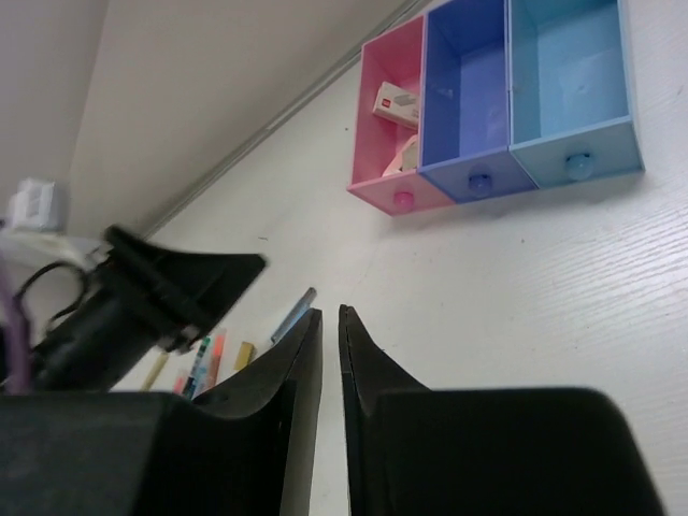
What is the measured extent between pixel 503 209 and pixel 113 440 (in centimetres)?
37.1

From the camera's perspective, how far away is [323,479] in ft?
1.355

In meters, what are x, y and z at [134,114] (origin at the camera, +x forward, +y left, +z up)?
(0.620, 0.311, 0.216)

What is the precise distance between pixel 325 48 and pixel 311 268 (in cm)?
31.1

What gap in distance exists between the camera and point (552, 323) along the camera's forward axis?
0.319 meters

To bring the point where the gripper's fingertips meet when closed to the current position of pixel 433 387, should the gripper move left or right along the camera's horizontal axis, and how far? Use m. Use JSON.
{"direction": "right", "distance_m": 0.021}

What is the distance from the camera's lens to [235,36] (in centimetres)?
54.1

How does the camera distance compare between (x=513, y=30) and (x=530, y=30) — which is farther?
(x=530, y=30)

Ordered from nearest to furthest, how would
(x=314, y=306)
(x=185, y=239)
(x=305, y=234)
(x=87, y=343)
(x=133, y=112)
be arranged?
(x=87, y=343) < (x=314, y=306) < (x=305, y=234) < (x=133, y=112) < (x=185, y=239)

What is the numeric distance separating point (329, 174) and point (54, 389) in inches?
14.32

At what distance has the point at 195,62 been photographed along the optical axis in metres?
0.563

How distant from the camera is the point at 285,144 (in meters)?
0.606

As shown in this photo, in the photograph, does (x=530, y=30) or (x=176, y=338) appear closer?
(x=176, y=338)

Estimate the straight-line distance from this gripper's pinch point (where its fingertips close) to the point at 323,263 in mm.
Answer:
344

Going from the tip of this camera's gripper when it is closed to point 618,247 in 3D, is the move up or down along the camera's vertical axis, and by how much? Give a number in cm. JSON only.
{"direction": "up", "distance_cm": 2.9}

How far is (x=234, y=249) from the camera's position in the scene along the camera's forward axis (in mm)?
616

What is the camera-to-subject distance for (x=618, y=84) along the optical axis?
1.076ft

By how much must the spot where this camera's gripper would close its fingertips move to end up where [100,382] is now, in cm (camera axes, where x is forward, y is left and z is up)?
(12.6, 15.6, -6.0)

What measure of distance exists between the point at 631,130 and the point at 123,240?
33.5cm

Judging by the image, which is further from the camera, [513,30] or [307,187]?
[307,187]

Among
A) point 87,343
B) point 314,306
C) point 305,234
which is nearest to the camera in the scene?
point 87,343

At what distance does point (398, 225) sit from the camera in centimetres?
43.7

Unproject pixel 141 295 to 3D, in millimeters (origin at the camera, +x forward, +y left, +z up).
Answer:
(282, 137, -23)

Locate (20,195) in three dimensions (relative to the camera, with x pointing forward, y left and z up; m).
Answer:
(0.281, 0.217, 0.044)

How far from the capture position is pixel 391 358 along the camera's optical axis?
0.314 ft

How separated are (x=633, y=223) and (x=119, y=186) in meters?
0.770

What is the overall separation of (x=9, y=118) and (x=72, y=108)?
0.294 ft
